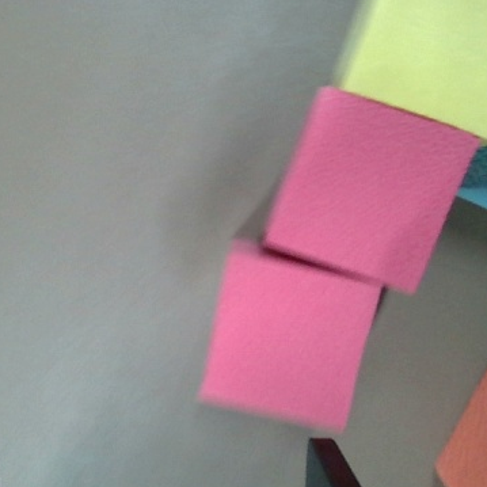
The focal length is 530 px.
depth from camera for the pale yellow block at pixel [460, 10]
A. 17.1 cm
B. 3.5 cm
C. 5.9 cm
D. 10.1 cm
A
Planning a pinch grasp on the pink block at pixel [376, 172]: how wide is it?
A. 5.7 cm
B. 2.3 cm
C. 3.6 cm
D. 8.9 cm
A
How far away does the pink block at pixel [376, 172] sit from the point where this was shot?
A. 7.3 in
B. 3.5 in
A
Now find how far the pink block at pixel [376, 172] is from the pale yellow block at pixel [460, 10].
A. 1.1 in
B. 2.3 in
B
